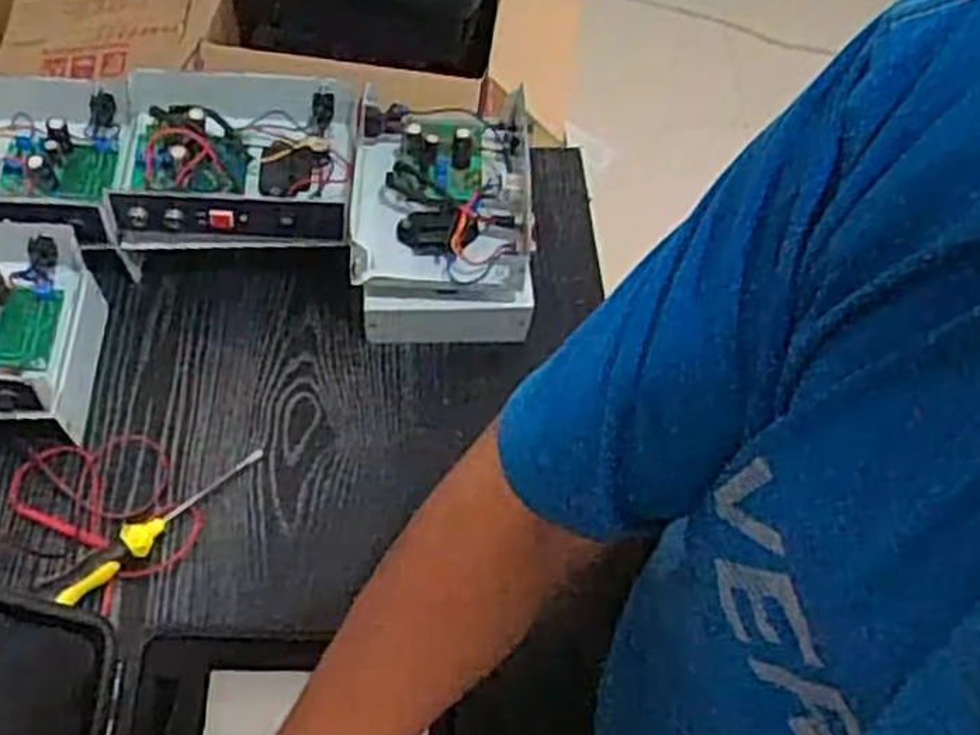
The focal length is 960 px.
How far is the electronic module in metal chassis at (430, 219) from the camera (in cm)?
86.5
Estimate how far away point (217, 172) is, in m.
0.825
